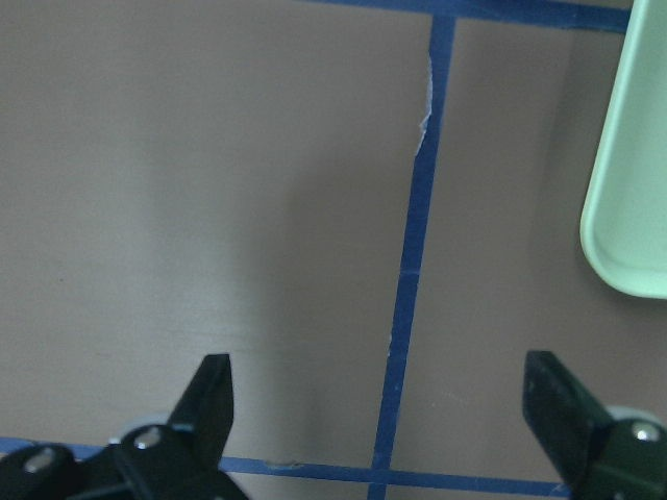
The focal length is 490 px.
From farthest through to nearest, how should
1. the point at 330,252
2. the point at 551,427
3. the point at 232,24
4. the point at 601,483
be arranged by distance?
the point at 330,252 > the point at 232,24 > the point at 551,427 > the point at 601,483

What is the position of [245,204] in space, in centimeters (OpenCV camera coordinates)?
(-4.4, -2.0, 22.4)

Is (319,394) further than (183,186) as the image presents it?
Yes

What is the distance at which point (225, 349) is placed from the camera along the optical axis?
0.806 ft

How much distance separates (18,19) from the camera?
20.2 centimetres

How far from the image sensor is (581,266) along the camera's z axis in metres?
0.23

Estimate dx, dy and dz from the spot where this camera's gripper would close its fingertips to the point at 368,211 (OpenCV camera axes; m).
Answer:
(0.001, -0.055, 0.066)

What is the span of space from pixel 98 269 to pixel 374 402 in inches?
6.02

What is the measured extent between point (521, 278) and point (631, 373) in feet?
0.26

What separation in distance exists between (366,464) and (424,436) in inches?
1.40

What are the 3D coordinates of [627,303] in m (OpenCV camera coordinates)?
(0.140, 0.027, 0.237)

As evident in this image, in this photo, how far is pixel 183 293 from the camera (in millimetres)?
237

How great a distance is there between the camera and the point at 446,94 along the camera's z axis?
21.0 centimetres

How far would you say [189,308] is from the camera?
9.43 inches

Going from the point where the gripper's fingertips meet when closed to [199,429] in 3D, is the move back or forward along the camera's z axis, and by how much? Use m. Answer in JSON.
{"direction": "back", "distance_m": 0.047}

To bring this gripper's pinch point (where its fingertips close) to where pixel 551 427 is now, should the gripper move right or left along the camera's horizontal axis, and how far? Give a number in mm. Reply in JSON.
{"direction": "right", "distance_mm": 43}

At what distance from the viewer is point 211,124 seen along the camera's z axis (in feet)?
0.70

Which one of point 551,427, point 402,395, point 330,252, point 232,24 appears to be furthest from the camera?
point 402,395

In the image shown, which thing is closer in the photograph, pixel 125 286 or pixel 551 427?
pixel 551 427

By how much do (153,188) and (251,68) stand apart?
7.0 centimetres

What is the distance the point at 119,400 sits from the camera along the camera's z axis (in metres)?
0.26

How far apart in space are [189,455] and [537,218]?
0.18 metres

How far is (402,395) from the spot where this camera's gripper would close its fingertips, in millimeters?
103

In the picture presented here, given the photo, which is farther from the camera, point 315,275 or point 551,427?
point 315,275

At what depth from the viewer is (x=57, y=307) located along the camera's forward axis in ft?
0.79

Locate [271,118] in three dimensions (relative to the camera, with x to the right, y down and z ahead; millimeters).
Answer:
(-31, -57, 213)

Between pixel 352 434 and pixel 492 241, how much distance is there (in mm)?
126
